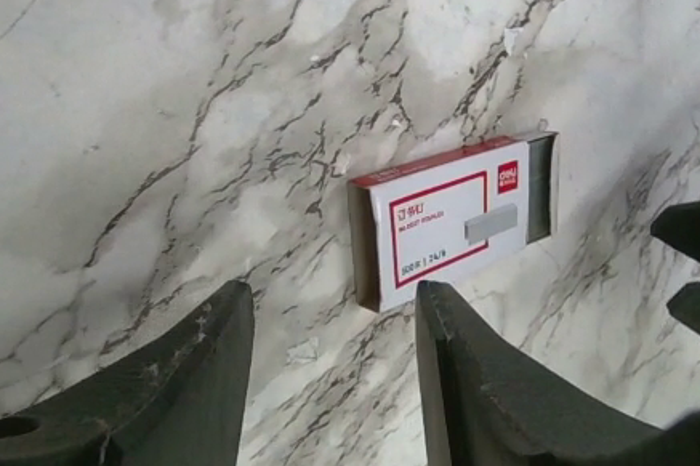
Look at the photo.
From the viewpoint of this photo, the box at (452, 208) is 22 centimetres away.
The box at (452, 208) is positioned to the gripper's right.
